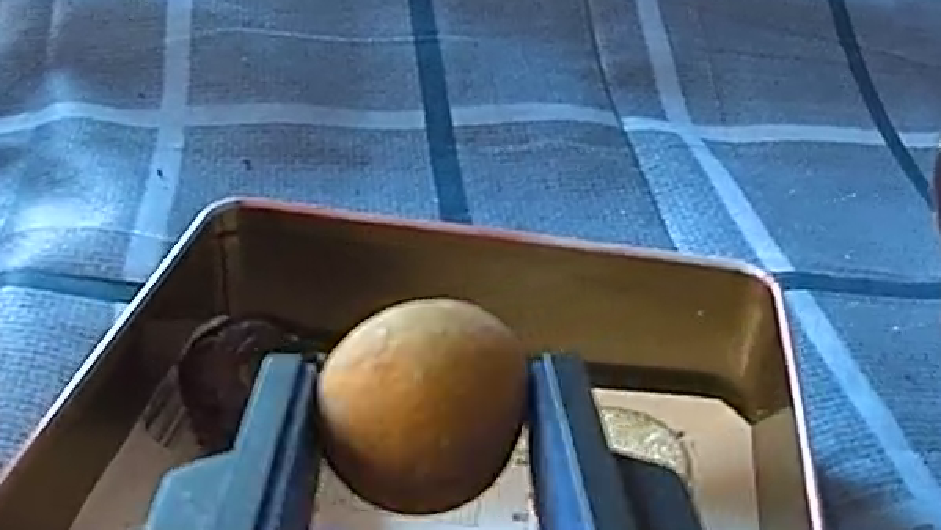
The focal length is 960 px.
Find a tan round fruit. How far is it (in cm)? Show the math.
Position in the image: (428, 387)
Opposite edges: (421, 301), (421, 513)
Apparent size = 513 - 301 = 212 px
True size ≈ 2.6 cm
Distance from the camera = focal length · true size / apparent size = 960 · 2.6 / 212 = 11.8 cm
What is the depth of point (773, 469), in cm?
19.9
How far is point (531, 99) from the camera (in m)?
0.385
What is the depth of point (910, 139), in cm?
40.2
